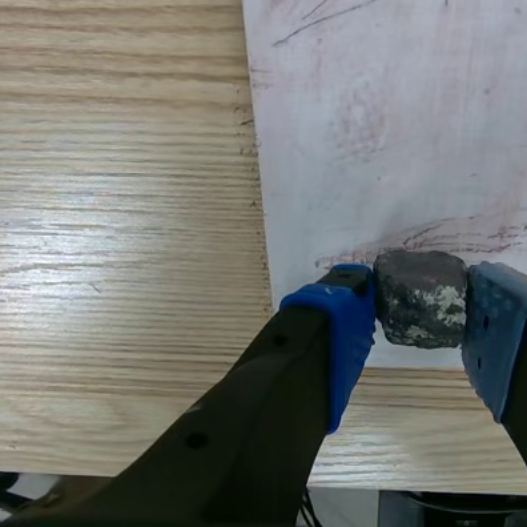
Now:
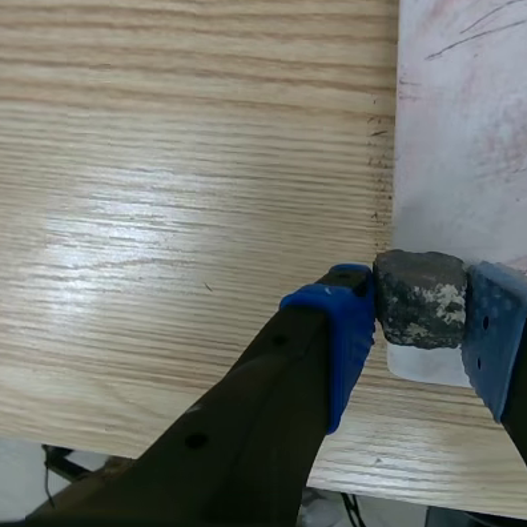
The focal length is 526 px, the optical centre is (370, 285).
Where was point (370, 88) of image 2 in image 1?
[231, 78]
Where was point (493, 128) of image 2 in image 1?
[346, 110]
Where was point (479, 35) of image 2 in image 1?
[320, 20]
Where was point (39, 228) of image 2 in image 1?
out of view
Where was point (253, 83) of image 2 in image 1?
[114, 78]
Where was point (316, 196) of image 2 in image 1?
[191, 189]
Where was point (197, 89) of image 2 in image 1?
[58, 87]
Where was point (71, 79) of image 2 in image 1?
out of view
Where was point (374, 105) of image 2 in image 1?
[238, 95]
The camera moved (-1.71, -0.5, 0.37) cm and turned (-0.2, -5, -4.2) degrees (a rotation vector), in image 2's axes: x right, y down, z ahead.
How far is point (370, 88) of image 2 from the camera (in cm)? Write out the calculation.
Match in image 1: (231, 78)
Lens distortion: small
With the camera's turn undone = (231, 78) rotated by (0.2, 5, 4.2) degrees = (294, 72)
Parallax in x = 294 - 370 = -76 px
Pixels from centre = 294 - 370 = -76 px
Depth = (focal length * move right - pixels from centre * move ahead) / parallax = (526 * (-1.71) - (-76) * 0.37) / (-76) = (-899.46 - (-28.12)) / (-76) = -871.34 / (-76) = 11.5 cm
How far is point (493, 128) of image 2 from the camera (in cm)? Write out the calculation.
Match in image 1: (346, 110)
Lens distortion: small
With the camera's turn undone = (346, 110) rotated by (0.2, 5, 4.2) degrees = (405, 108)
Parallax in x = 405 - 493 = -88 px
Pixels from centre = 405 - 370 = 35 px
Depth = (focal length * move right - pixels from centre * move ahead) / parallax = (526 * (-1.71) - 35 * 0.37) / (-88) = (-899.46 - 12.95) / (-88) = -912.41 / (-88) = 10.4 cm
